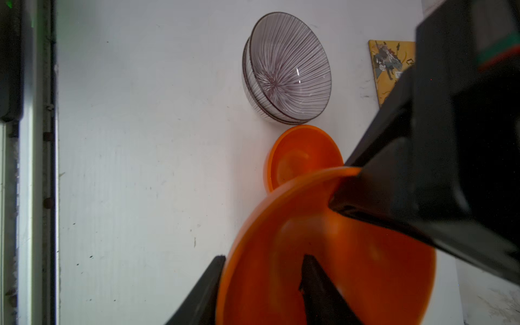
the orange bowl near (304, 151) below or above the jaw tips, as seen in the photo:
Above.
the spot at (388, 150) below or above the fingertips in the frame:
Above.
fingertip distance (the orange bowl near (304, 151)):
0.173 metres.
